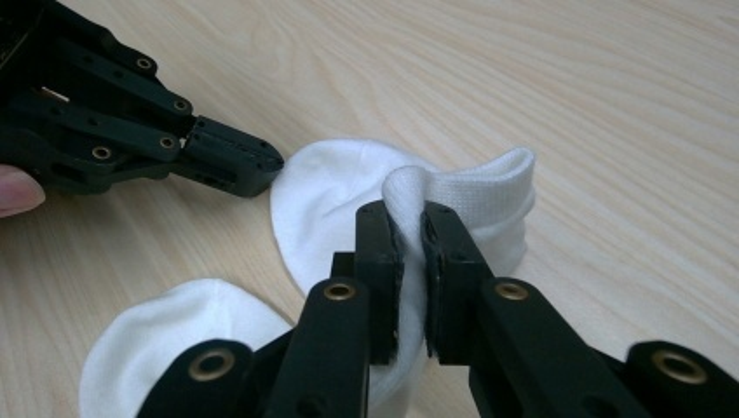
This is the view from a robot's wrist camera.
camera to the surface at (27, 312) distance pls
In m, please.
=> The depth is 0.168 m.
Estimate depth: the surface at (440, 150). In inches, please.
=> I'd estimate 7.2 in.
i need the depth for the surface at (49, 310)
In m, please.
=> That's 0.167 m.
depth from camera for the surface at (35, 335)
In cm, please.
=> I'd say 16.2 cm.
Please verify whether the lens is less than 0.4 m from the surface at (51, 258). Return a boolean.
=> true
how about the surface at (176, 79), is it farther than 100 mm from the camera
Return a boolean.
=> true
